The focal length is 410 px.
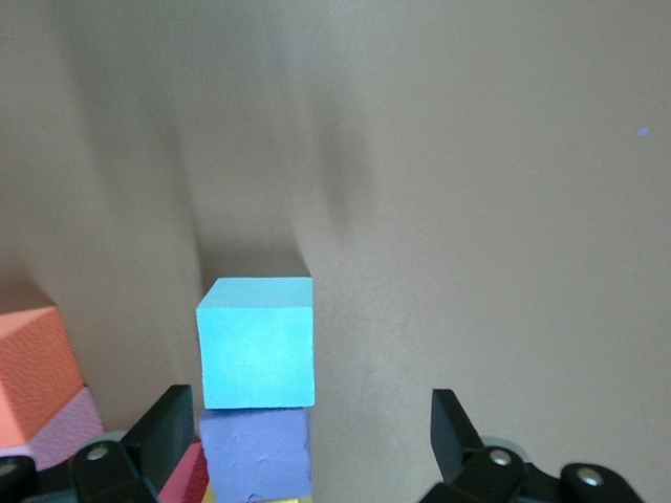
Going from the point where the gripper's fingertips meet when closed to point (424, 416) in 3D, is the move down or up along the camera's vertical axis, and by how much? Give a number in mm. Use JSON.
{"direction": "down", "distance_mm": 56}

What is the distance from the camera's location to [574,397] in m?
0.303

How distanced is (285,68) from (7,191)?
18.4 centimetres

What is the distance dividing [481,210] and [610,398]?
7.18 inches

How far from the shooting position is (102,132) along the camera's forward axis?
0.240 meters

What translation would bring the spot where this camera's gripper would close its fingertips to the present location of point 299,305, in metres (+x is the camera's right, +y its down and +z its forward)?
(-0.009, -0.038, 0.035)

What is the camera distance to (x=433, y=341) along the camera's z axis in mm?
284

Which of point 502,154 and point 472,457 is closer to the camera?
point 472,457

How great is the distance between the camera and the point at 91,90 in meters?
0.235

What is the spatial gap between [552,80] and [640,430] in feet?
0.894

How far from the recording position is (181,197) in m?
0.252

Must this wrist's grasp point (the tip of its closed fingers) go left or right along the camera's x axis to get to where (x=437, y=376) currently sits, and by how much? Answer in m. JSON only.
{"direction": "right", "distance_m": 0.081}

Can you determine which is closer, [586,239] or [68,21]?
[68,21]

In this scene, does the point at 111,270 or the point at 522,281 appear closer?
the point at 111,270

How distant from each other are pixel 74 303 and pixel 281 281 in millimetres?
137

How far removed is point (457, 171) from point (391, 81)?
70 millimetres

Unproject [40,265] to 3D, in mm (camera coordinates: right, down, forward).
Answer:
(-189, 6, 255)

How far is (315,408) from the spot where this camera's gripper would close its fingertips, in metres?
0.134

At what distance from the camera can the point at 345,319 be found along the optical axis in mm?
276

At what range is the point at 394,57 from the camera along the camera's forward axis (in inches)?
9.55

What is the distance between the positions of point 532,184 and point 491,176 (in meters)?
0.029

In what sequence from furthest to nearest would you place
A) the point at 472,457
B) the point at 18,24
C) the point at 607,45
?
the point at 607,45
the point at 18,24
the point at 472,457

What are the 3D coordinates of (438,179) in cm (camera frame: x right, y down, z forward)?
(6.4, -4.9, 26.0)

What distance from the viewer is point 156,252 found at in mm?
258

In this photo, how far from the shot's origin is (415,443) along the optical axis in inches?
11.87

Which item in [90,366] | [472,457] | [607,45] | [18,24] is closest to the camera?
[472,457]

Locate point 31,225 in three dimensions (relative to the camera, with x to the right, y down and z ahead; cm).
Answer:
(-19.0, -1.9, 24.9)
